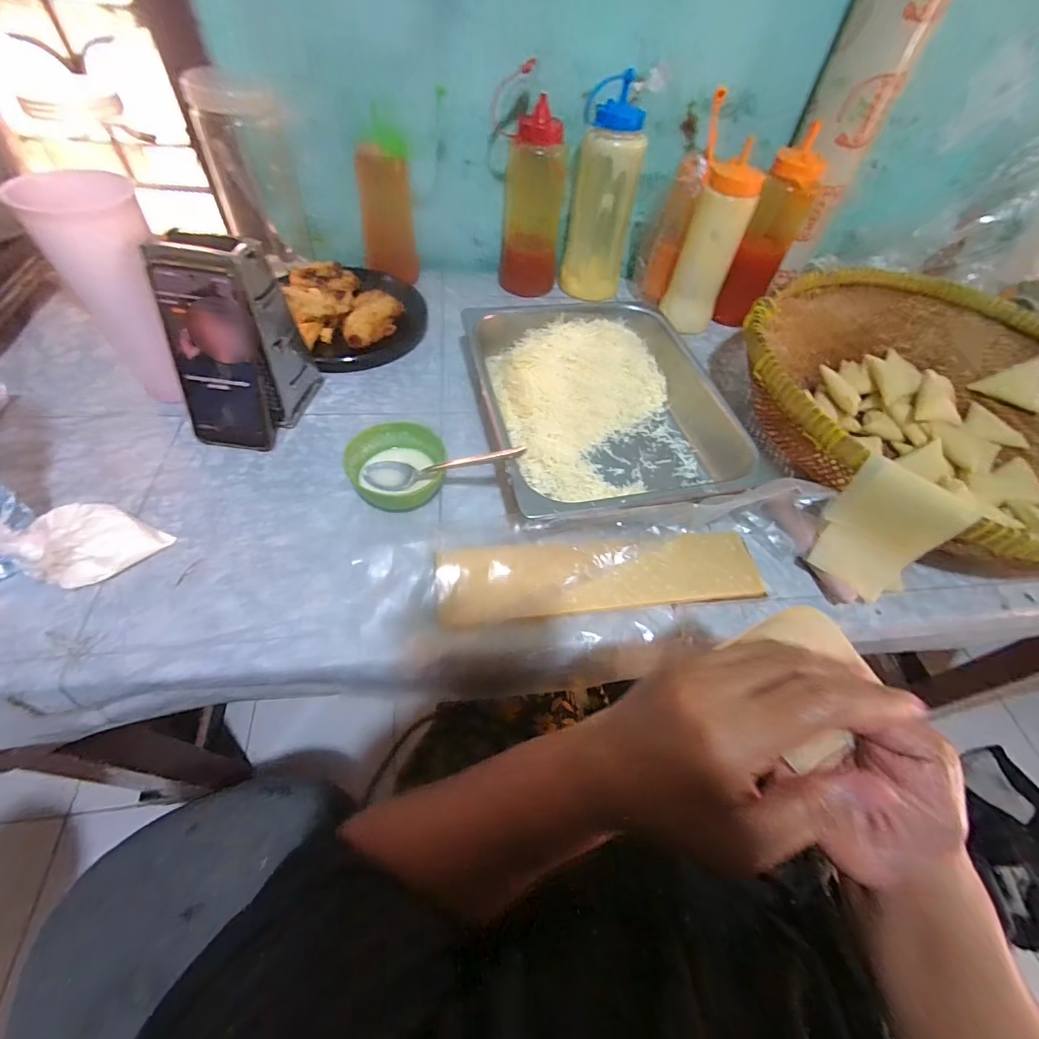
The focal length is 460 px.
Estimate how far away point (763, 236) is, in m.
0.604
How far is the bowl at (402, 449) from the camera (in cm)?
45.0
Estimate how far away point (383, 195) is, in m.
0.609
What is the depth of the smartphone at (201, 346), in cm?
43.6
